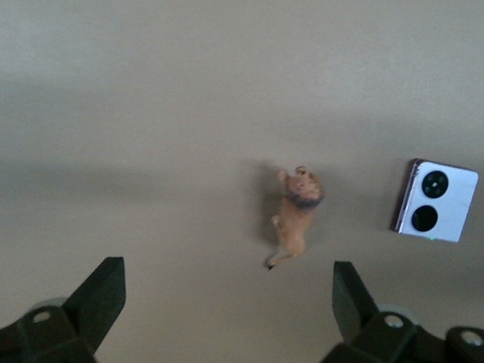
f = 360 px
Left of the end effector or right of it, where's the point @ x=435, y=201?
right
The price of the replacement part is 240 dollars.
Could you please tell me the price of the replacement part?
240 dollars
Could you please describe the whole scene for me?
A small brown animal figure lies on a plain, pale surface, with a light-coloured object bearing two dark circles to its right. Two dark gripper fingers reach in from the bottom corners, and soft shadows fall across the surface.
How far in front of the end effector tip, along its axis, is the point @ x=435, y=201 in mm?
221 millimeters
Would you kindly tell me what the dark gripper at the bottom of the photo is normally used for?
It is normally used for grasping and holding objects.
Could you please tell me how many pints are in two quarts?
Four pints
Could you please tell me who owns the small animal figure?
Sorry, the photo can't show that.
